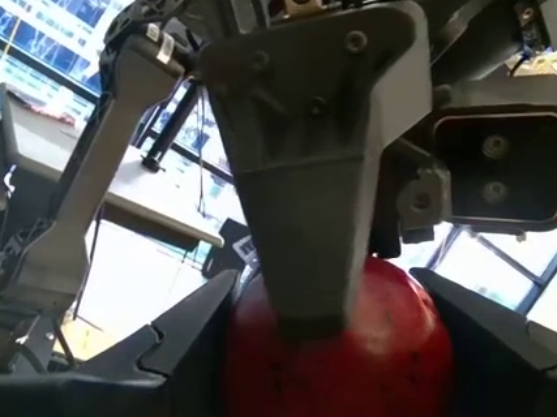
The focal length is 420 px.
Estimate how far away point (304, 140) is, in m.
0.094
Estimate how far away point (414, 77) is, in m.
0.105
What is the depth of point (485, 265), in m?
4.419
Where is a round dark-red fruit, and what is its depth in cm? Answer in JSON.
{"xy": [341, 356], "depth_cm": 7.0}
